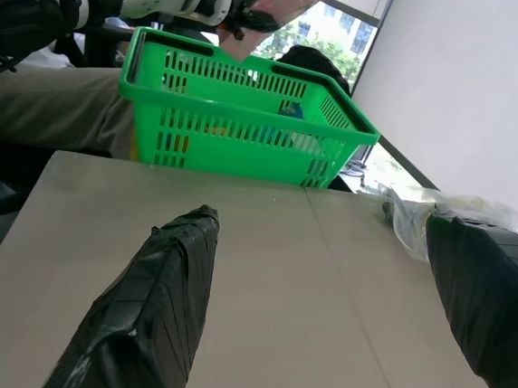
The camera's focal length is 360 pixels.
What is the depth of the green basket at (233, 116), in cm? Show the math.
Physical size ≈ 35.8 cm
Opposite edges: (119, 88), (357, 147)
Apparent size = sqrt((357 - 119)^2 + (147 - 88)^2) = 245 px
Distance from the camera = focal length * physical size / apparent size = 360 * 35.8 / 245 = 52.6 cm
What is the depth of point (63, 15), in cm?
30.6
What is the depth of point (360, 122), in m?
0.623
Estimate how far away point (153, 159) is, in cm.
50.8
